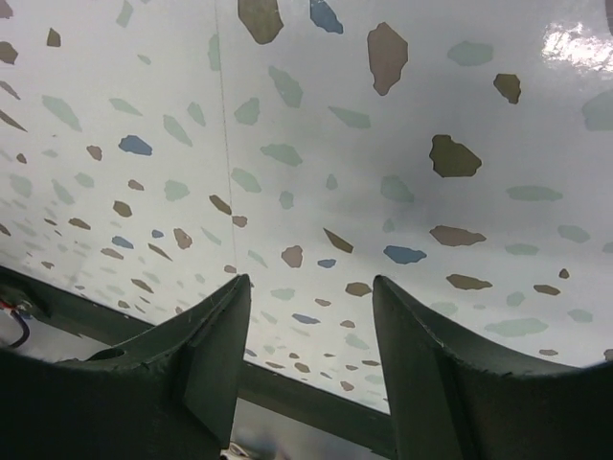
how far away is pixel [471, 309] from the camera in this shot
[A] 186 mm [B] 114 mm
[A] 186 mm
distance from camera to pixel [392, 284]?
[A] 217 mm [B] 612 mm [C] 129 mm [D] 364 mm
[C] 129 mm
how far behind pixel [215, 22], depth-wise, is pixel [510, 237]? Report lengths in millimetres.
26 mm.
Which one is more in the foreground, pixel [70, 162] or pixel [305, 164]?
[A] pixel [70, 162] [B] pixel [305, 164]
[B] pixel [305, 164]
Tell me the distance from the viewpoint to pixel [169, 149].
[A] 251 mm [B] 170 mm
[B] 170 mm
distance from pixel [392, 284] to pixel [471, 309]?
[A] 39 mm [B] 79 mm [C] 160 mm [D] 20 mm
[B] 79 mm
